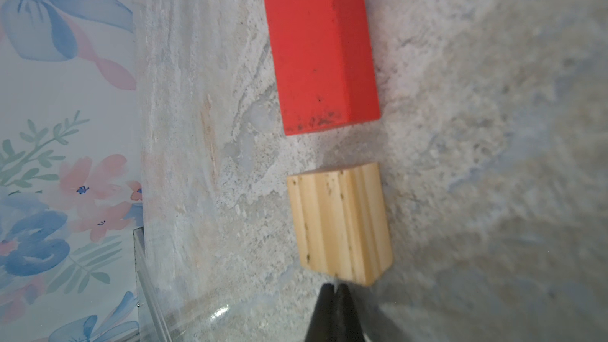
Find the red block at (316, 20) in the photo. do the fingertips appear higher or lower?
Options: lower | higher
lower
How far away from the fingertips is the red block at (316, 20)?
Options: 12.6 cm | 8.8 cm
8.8 cm
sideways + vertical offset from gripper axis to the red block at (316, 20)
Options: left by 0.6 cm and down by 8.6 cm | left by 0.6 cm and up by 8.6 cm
left by 0.6 cm and up by 8.6 cm
